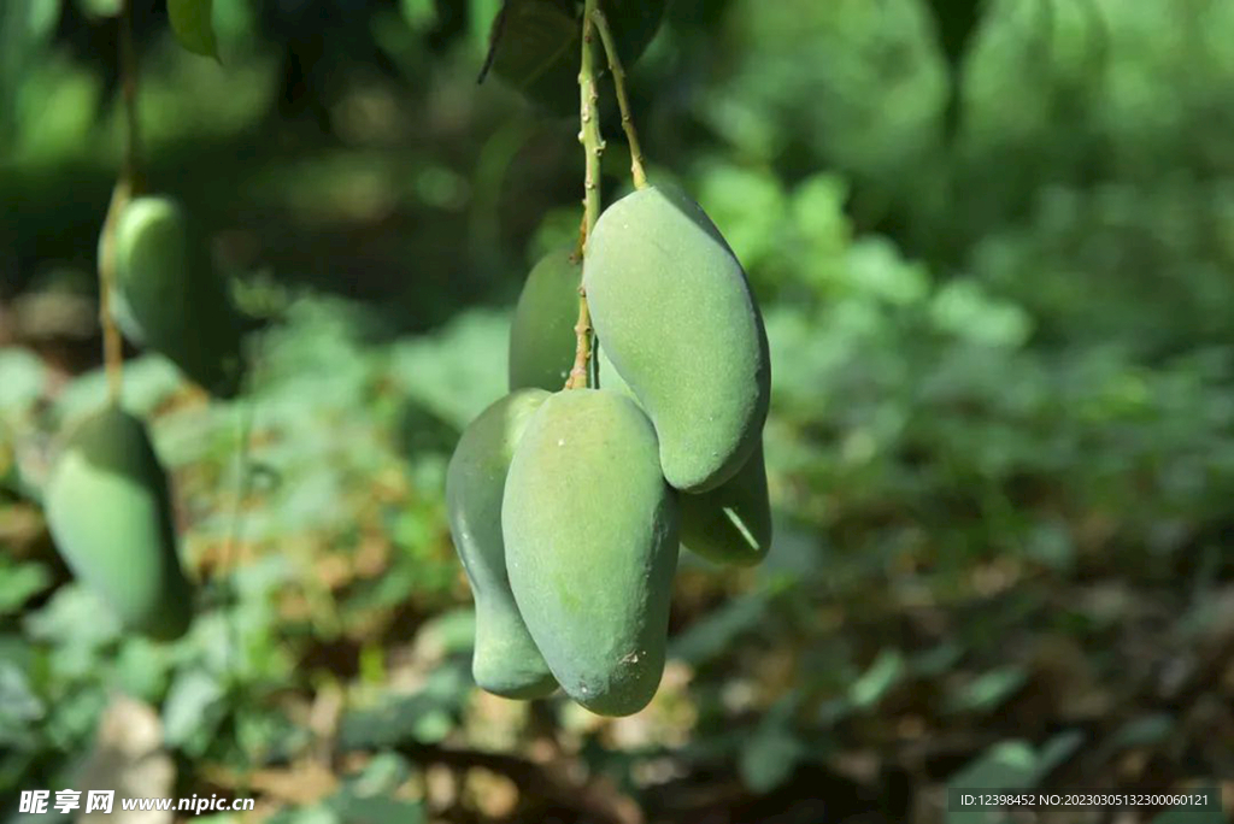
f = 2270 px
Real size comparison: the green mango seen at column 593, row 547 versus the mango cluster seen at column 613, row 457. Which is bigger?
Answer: the mango cluster
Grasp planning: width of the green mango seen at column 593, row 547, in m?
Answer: 0.059 m
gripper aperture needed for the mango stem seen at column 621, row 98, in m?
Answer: 0.004 m
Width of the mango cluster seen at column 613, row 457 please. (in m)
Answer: 0.104 m
